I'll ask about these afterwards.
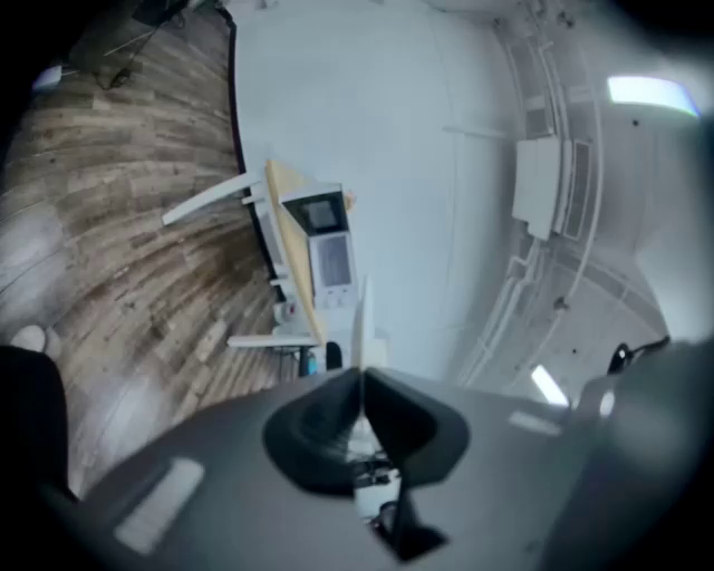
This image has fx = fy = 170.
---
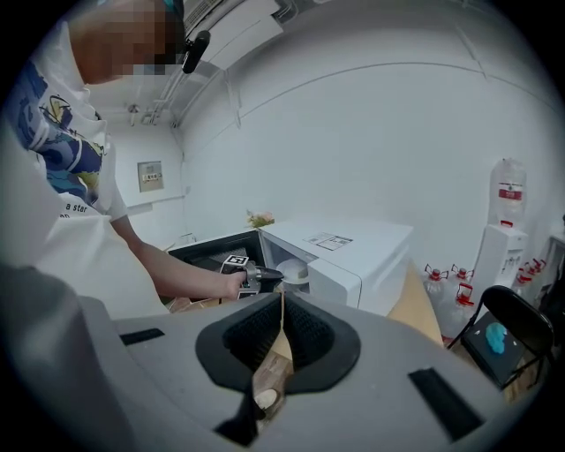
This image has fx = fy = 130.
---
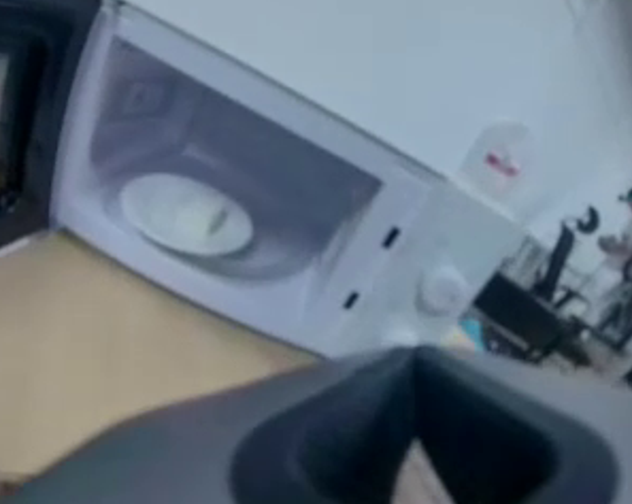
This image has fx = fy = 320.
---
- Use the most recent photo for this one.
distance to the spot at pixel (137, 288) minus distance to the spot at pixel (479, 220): 11 centimetres
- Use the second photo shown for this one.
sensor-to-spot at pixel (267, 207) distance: 134 centimetres
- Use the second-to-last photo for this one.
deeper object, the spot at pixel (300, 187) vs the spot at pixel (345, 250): the spot at pixel (300, 187)
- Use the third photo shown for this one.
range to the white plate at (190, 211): 37 centimetres
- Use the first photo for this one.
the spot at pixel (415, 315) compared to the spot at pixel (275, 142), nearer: the spot at pixel (275, 142)
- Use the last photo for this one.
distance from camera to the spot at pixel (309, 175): 52 centimetres
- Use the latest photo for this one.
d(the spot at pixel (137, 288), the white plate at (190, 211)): 10 centimetres
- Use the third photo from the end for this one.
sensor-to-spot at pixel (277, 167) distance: 53 centimetres
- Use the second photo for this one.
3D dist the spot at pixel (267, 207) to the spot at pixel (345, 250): 116 centimetres
